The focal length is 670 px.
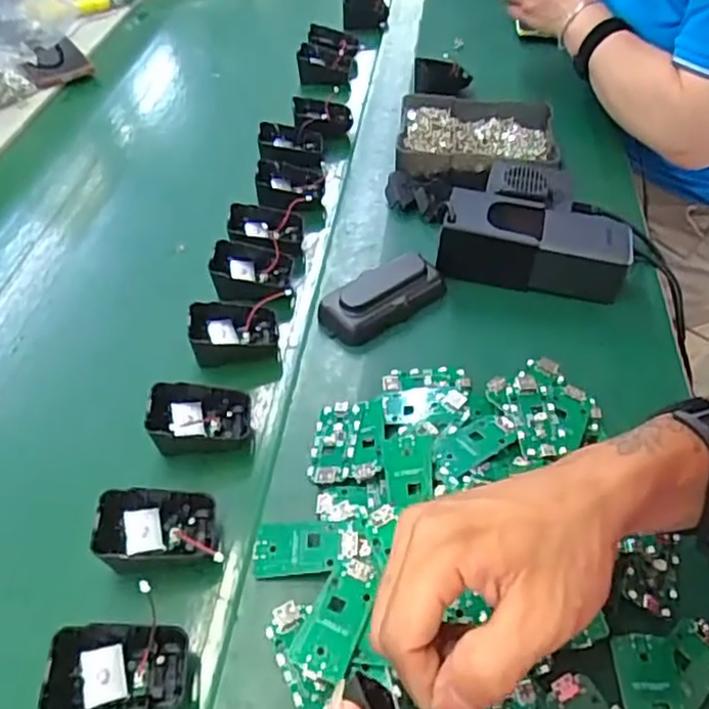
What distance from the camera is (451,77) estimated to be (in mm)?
785

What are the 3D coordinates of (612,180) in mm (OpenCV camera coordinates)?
(306, -206, 766)

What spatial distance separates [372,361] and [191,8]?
3.043 feet

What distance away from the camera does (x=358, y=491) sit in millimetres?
445

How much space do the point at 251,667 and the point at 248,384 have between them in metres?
0.220

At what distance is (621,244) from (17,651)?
0.569 m

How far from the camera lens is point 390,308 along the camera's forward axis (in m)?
0.534

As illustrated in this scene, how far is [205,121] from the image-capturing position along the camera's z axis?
2.906 feet

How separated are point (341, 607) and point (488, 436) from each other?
0.478 feet

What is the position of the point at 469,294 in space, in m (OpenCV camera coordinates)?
(0.099, -0.052, 0.567)

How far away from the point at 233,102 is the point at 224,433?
59.2 centimetres

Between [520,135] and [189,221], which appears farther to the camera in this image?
[189,221]

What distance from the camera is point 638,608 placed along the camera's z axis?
39.1 cm

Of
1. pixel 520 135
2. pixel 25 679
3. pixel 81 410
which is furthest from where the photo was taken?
pixel 520 135

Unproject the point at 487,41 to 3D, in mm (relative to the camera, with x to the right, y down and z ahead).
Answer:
(190, -447, 914)

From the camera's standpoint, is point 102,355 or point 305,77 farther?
point 305,77

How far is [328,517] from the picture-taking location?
16.95 inches

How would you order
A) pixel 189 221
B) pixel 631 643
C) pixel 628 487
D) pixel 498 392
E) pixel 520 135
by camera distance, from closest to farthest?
1. pixel 628 487
2. pixel 631 643
3. pixel 498 392
4. pixel 520 135
5. pixel 189 221

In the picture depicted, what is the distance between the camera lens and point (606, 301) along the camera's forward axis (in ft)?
1.824

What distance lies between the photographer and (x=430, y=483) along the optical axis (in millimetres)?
429

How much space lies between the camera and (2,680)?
0.531 meters

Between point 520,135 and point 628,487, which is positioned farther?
point 520,135

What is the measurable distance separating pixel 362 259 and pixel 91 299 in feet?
0.822
